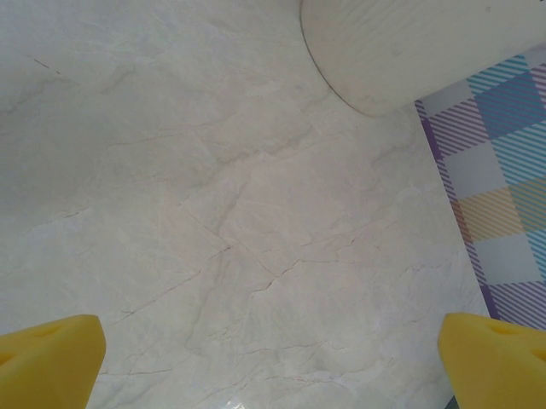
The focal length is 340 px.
Of pixel (437, 54) and pixel (517, 192), the one farther from the camera is pixel (517, 192).
The camera sees pixel (265, 186) at a depth of 34.3 cm.
The distance between the lens and pixel (335, 248) is 38.3 cm.
The camera is separated from pixel (101, 228) by 23.8 cm.
The 3D distance between pixel (437, 54) and pixel (328, 233) comes to 24.0 cm.
The distance of pixel (101, 228) from pixel (265, 186) is about 16.2 cm.
The straight-line distance between pixel (270, 22) and pixel (335, 248) is 29.3 cm.
